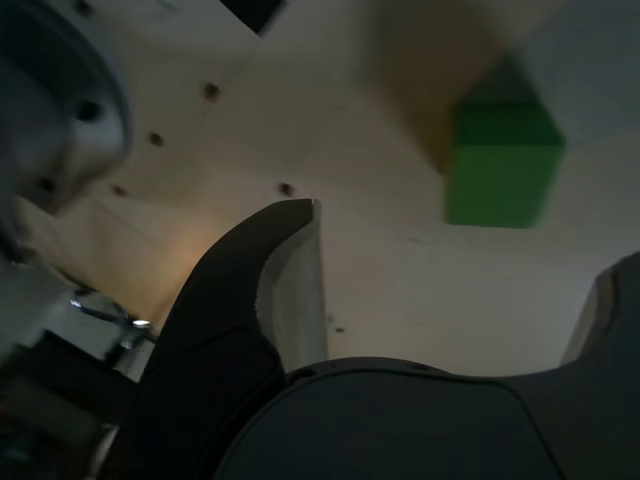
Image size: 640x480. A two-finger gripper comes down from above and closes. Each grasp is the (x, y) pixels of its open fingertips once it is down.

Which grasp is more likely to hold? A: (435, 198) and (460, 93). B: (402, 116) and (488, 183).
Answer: A

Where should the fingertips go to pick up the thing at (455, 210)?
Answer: [[422, 138], [577, 135]]

